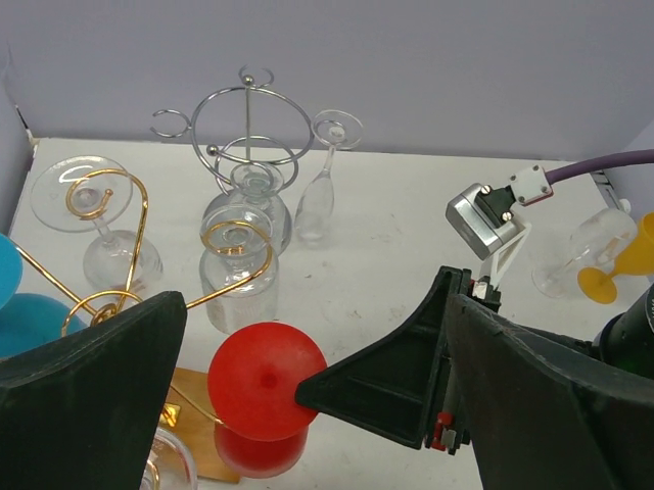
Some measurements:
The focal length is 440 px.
closest to lens, the surface at column 45, row 390 or the surface at column 29, row 31: The surface at column 45, row 390.
farther object (the surface at column 370, row 126 | the surface at column 468, row 316): The surface at column 370, row 126.
the surface at column 538, row 236 to the surface at column 45, row 390 straight line: 0.893 meters.
measured depth of the surface at column 179, row 429: 0.543 meters.
depth of the surface at column 538, row 236: 0.844 meters.
depth to the surface at column 222, row 401: 0.263 meters.
the surface at column 179, row 429 ↔ the surface at column 370, row 126 distance: 0.603 meters.
